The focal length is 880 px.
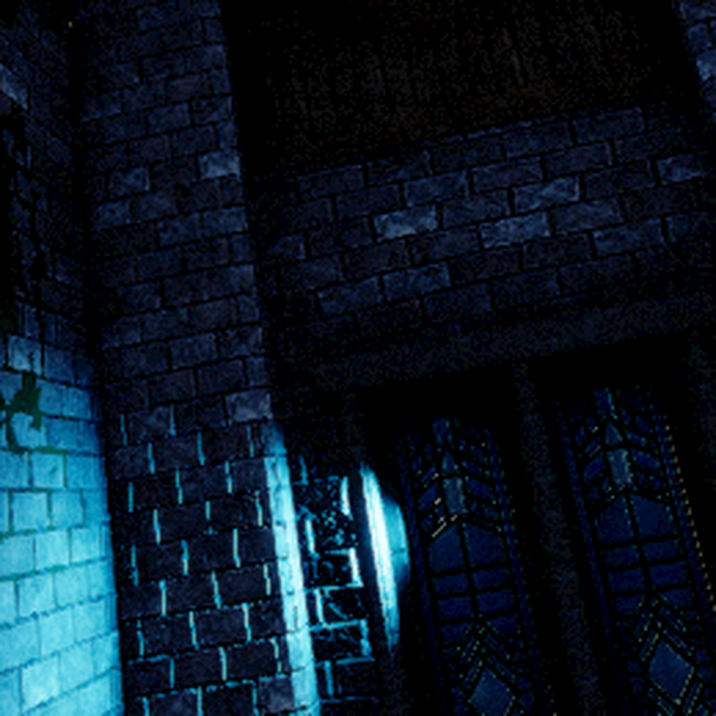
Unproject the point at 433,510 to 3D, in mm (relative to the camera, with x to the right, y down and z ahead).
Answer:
(463, 873, 5515)

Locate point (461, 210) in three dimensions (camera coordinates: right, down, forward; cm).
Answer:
(64, -94, 538)

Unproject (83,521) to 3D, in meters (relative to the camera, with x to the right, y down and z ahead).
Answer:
(-1.50, 0.86, 5.06)

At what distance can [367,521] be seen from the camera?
511cm

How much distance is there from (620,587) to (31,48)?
4739 millimetres

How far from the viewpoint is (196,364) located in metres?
5.19

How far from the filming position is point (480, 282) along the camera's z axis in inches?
209

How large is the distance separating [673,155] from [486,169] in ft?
3.73

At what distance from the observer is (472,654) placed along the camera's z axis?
5389 millimetres

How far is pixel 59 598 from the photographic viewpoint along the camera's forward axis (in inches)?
184

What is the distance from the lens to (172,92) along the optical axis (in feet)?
17.9

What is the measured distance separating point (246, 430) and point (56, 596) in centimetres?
125

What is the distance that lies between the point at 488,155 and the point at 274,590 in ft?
9.29

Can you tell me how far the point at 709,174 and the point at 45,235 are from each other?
12.9ft

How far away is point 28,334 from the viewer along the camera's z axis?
4695mm

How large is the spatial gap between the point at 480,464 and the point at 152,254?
2362 mm

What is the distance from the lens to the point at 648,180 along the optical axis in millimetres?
5234

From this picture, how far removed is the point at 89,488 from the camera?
5183mm
